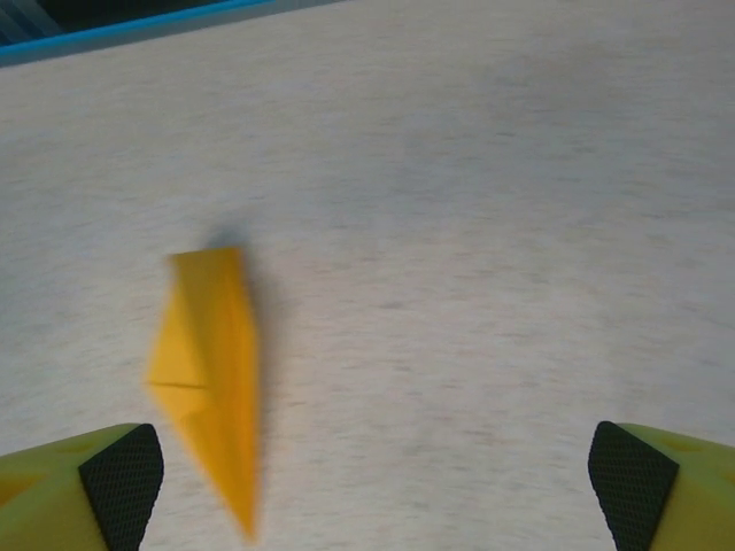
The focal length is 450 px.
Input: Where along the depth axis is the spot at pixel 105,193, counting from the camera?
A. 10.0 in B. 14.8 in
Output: B
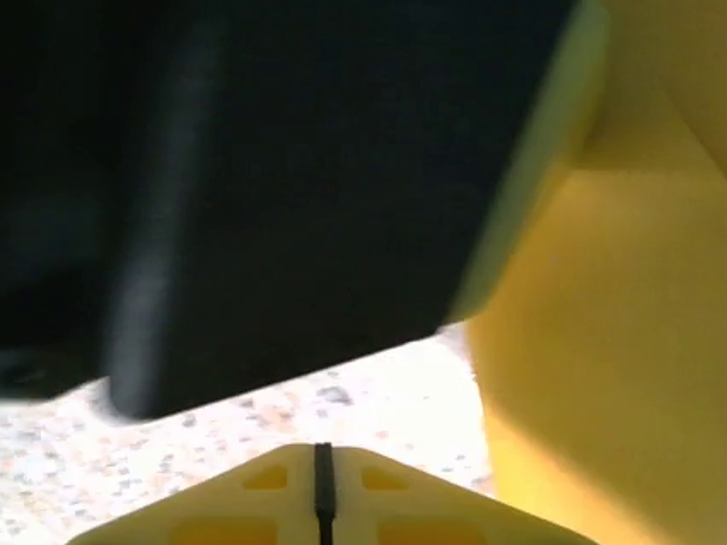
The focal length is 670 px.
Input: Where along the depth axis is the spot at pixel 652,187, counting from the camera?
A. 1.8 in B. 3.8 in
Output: B
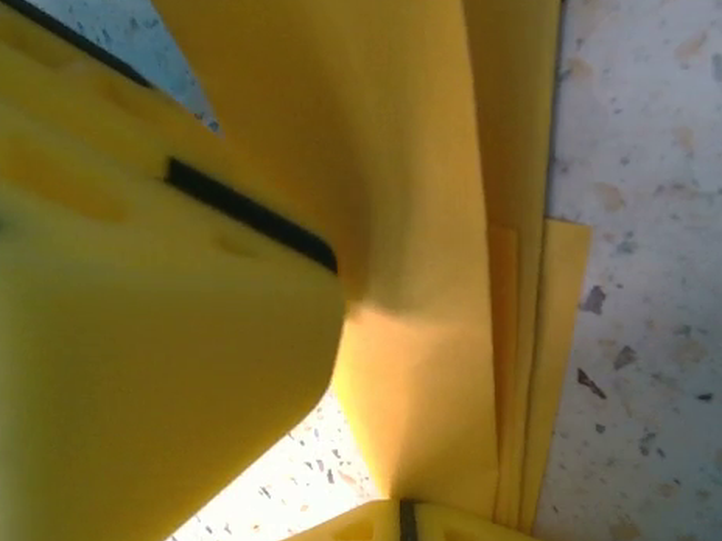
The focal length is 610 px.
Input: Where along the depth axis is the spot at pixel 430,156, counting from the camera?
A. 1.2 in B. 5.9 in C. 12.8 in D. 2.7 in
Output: D
